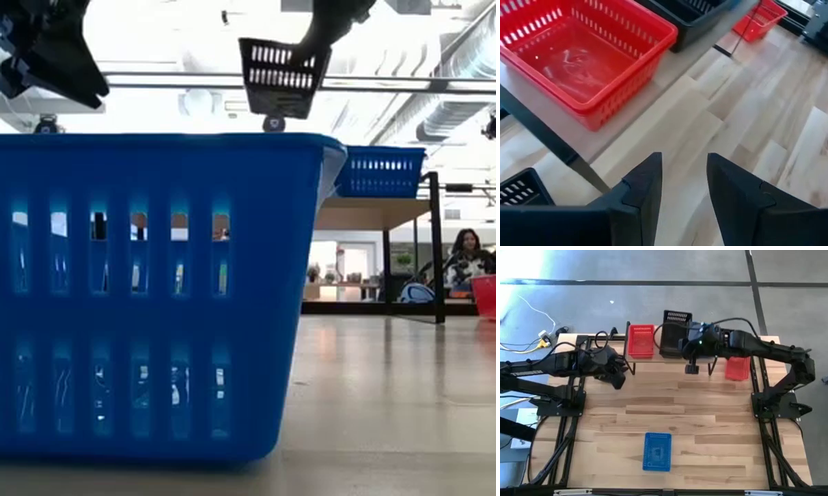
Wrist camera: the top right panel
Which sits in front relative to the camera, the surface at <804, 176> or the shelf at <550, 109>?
The shelf at <550, 109>

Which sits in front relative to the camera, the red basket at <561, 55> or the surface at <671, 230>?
The red basket at <561, 55>

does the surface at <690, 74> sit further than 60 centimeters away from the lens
No

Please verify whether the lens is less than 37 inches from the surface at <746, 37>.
Yes

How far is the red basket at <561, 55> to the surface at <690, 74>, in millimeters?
276 millimeters

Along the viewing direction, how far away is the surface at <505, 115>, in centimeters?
35.3 centimeters

